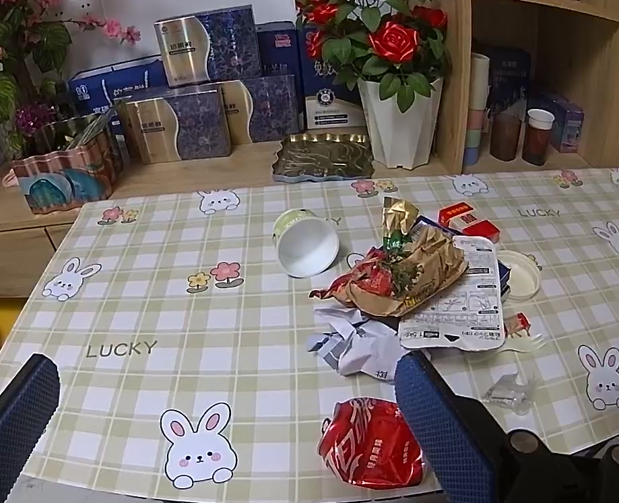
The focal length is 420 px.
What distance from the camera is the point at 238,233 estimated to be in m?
0.642

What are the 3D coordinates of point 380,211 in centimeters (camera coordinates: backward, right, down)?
(-67.5, 11.7, -6.4)

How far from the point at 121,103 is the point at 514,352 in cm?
91.3

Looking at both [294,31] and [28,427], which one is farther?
[294,31]

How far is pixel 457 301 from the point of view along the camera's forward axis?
1.380 ft

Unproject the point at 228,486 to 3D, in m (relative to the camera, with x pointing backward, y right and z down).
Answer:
(-0.339, -0.065, 0.221)

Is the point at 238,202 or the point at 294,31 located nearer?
the point at 238,202

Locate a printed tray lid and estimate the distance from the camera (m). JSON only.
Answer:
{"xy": [462, 308], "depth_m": 0.412}

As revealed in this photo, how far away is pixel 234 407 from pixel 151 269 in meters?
0.270

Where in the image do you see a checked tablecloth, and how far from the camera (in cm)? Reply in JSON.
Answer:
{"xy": [159, 328], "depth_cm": 49.1}

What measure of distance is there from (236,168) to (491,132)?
2.085ft

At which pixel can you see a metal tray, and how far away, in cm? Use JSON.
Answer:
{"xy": [324, 159], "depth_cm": 87.8}

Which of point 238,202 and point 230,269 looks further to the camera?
point 238,202

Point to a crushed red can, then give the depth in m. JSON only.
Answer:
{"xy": [368, 446], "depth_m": 0.344}

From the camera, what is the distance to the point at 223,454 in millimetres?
365

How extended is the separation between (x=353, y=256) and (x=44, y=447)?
470 mm

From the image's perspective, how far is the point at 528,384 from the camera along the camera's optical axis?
411 millimetres

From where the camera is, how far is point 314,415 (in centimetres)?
40.1

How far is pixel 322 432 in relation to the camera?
384 millimetres

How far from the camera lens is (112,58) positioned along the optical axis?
933mm

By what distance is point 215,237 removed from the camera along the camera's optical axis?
2.089 ft
